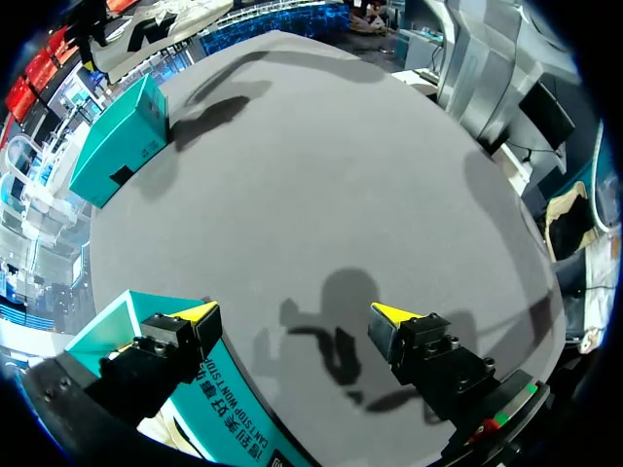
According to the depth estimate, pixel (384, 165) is 12 in from the camera.
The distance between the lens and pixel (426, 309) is 9 in.
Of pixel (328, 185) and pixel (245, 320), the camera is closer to pixel (245, 320).
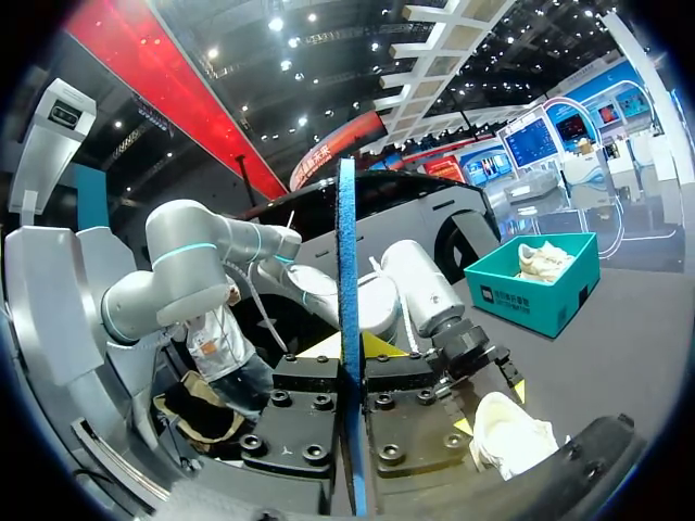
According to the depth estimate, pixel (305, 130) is 243 in from the camera.
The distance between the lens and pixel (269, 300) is 100 in.
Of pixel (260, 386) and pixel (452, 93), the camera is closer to pixel (260, 386).
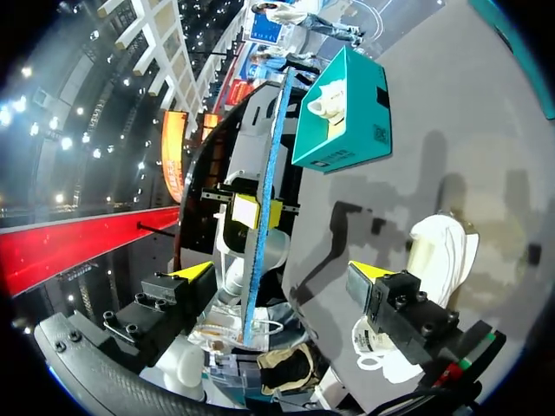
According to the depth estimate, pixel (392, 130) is 14 in from the camera.
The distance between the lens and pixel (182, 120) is 213 in.
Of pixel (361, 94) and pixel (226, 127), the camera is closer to pixel (361, 94).
